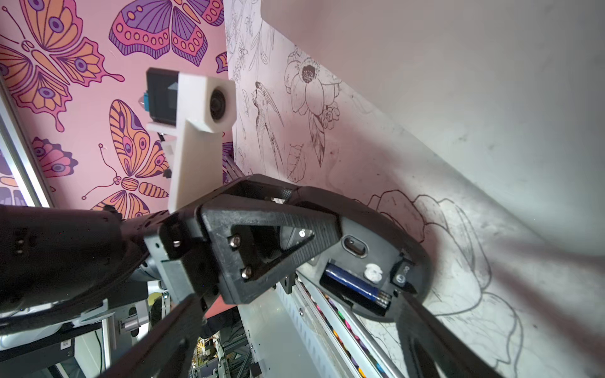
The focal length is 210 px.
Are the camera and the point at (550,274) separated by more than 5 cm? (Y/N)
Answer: Y
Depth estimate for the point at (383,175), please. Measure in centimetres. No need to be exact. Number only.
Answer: 14
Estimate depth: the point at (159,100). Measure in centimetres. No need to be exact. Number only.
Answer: 13
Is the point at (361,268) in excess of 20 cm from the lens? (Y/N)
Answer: N
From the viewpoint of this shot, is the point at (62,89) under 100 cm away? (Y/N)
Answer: Y
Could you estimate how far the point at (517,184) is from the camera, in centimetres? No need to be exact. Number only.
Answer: 8
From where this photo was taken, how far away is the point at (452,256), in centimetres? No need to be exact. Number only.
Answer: 11
